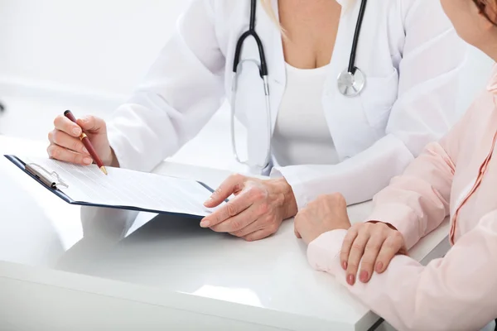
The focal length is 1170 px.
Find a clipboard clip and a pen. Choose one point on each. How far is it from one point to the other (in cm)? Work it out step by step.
Clipboard clip: pixel (45, 175), depth ≈ 194.0 cm
Pen: pixel (87, 143), depth ≈ 212.1 cm
Gap in the image plane ≈ 7.2 cm
Depth gap = 212.1 - 194.0 = 18.1 cm
Straight-line distance = √(gap in the image plane² + depth gap²) = √(7.2² + 18.1²) = 19.5 cm
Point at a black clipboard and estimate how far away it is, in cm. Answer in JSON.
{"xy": [70, 201], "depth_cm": 184.0}
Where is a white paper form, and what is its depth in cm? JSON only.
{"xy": [127, 187], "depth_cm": 200.5}
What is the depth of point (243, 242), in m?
1.989
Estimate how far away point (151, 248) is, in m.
1.944
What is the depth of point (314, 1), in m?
2.421
